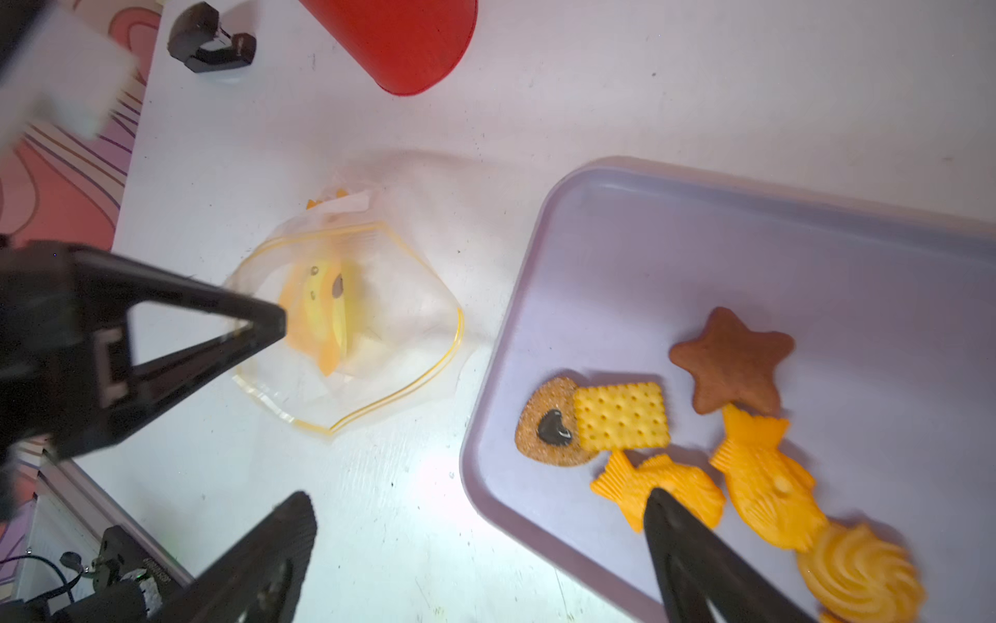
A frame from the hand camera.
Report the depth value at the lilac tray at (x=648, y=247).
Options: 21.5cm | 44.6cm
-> 21.5cm
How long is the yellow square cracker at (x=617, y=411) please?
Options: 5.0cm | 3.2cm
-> 5.0cm
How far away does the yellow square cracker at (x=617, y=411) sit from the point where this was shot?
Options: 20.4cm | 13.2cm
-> 20.4cm
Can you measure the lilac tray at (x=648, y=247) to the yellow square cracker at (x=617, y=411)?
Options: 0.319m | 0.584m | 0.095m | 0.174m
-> 0.095m
